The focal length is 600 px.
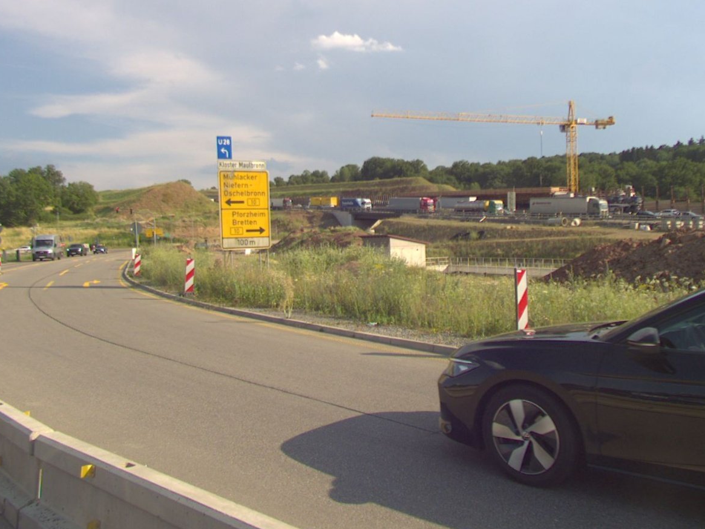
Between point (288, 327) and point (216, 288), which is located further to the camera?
point (216, 288)

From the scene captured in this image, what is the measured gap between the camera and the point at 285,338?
36.4ft

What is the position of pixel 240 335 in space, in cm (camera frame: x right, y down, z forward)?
(-212, 130, 1142)

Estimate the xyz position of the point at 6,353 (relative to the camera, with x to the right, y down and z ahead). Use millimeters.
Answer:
(-5243, 1308, 9104)

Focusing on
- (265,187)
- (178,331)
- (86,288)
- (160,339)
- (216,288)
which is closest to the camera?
(160,339)

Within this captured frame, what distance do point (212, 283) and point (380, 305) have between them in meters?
8.51

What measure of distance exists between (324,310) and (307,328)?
2178 millimetres

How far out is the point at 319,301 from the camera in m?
15.0

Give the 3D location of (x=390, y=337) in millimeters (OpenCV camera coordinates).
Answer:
(664, 1242, 10680)

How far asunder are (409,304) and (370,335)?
235cm

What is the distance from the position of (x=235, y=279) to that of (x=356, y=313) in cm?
493

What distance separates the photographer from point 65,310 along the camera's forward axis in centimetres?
1624

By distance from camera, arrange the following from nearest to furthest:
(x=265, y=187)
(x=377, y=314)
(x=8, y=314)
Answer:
1. (x=377, y=314)
2. (x=8, y=314)
3. (x=265, y=187)

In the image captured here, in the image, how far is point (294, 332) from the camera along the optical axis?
39.0ft

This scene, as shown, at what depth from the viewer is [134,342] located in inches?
413

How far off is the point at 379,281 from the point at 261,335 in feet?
16.4

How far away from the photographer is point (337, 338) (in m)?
11.1

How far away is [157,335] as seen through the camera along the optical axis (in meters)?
11.4

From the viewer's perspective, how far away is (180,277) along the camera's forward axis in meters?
22.7

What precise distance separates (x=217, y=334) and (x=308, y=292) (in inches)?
212

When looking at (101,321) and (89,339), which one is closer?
(89,339)

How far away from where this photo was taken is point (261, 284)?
17716 mm
